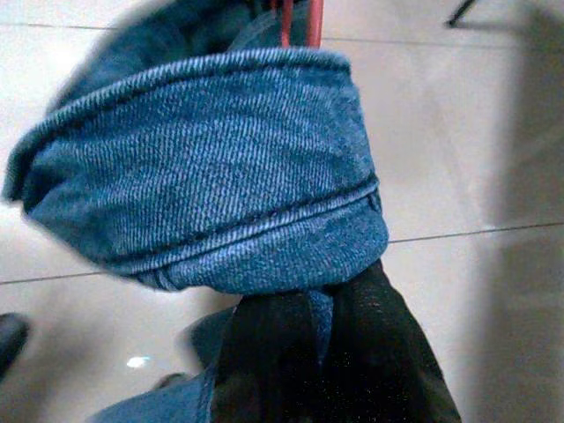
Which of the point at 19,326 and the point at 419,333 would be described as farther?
the point at 19,326

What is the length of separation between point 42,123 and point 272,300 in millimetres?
59

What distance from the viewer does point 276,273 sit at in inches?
2.65

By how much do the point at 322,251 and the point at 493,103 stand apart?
105.1 centimetres

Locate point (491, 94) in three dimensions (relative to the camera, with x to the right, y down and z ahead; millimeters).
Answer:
(549, -297, 933)

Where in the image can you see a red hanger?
(315, 23)

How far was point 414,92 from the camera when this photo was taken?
2.881 ft

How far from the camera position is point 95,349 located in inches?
22.35

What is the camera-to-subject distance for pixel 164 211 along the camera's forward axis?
2.61 inches

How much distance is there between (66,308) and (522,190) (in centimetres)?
100.0

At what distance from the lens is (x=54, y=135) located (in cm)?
7.2

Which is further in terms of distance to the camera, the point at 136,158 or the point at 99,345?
the point at 99,345

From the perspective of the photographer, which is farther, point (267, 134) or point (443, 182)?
point (443, 182)

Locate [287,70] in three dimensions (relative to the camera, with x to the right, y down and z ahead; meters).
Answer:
(0.001, -0.027, 0.070)

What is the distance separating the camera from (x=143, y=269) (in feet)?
0.23

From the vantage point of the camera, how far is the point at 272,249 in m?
0.07

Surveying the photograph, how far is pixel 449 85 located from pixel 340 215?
3.241ft

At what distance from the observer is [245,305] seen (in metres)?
0.07
